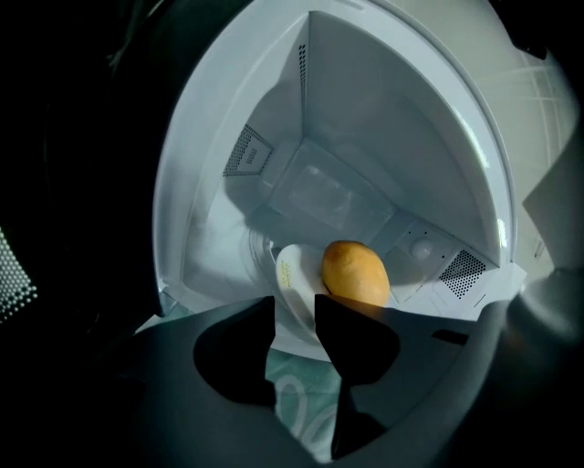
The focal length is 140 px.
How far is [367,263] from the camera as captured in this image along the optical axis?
0.380ft

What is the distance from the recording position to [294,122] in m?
0.18

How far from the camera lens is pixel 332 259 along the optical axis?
122 mm

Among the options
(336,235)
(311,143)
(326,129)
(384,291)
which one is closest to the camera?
(384,291)

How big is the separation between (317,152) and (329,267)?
0.24m

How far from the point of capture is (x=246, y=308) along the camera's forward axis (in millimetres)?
71

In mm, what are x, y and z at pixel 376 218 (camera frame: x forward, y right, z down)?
(307, 203, -29)

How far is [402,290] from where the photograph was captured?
18.8 centimetres

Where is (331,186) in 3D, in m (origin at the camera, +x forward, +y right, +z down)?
(0.286, 0.084, -0.097)

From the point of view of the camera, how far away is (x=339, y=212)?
307 millimetres

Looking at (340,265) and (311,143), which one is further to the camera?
(311,143)

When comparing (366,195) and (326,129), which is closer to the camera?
(326,129)

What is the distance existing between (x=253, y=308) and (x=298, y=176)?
265mm

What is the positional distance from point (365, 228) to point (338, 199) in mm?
104

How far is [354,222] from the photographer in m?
0.32

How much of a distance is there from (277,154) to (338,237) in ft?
0.75

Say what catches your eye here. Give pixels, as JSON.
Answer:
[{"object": "microwave", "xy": [365, 120]}]

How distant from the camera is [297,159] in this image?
26.7 cm
